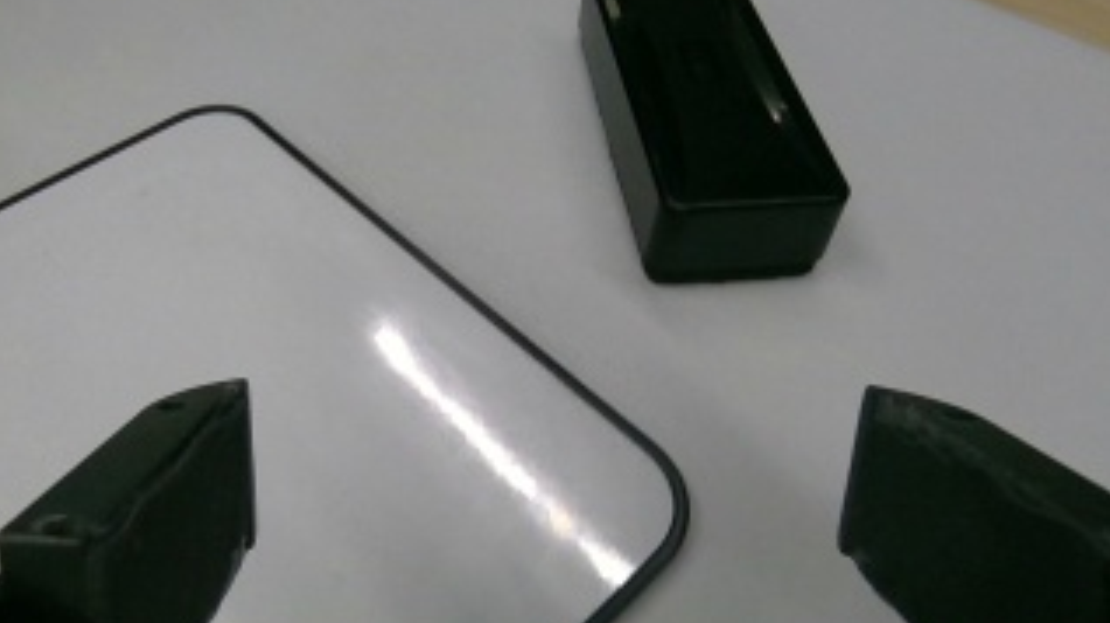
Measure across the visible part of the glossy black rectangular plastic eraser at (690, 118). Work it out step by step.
Physical span ≈ 5.2 cm
Edges: (611, 141), (797, 89)
Apparent span = √((797 - 611)² + (141 - 89)²) = 193 px
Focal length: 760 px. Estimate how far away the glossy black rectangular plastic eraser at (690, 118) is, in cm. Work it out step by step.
Distance from the camera = focal length × physical span / apparent span = 760 × 5.2 / 193 = 20.5 cm
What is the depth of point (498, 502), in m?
0.169
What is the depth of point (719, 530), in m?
0.167
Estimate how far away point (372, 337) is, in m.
0.196
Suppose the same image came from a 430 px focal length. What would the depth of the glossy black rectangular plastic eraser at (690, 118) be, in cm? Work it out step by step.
Distance from the camera = focal length × physical span / apparent span = 430 × 5.2 / 193 = 11.6 cm
